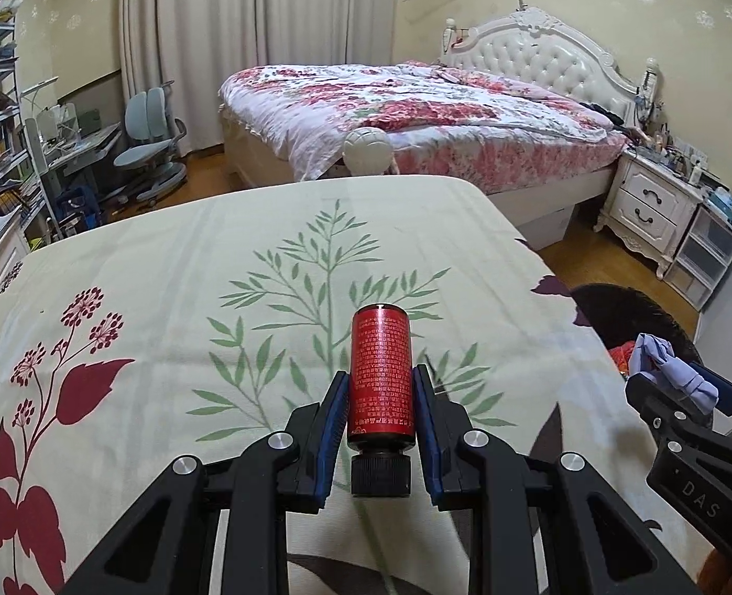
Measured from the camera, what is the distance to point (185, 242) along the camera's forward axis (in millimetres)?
285

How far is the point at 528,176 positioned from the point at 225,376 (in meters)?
1.038

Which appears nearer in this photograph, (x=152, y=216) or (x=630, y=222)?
(x=152, y=216)

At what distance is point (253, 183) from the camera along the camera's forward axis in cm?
157.6

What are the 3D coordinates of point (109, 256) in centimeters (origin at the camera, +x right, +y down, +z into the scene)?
(-29.2, -4.7, 27.7)

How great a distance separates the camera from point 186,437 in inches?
5.78

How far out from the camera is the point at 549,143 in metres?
0.846

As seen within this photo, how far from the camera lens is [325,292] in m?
0.231

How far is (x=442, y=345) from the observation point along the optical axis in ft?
0.650

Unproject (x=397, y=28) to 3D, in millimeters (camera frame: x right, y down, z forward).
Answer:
(285, -2709, 2390)

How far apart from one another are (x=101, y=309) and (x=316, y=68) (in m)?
2.053

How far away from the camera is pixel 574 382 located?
176mm

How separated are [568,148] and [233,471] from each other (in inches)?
50.78

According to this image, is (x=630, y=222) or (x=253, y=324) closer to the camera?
(x=253, y=324)

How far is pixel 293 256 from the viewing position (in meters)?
0.262

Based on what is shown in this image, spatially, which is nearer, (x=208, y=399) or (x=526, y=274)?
(x=208, y=399)

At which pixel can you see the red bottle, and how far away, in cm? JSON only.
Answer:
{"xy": [381, 378], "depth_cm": 10.3}

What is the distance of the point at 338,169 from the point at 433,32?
2916 millimetres
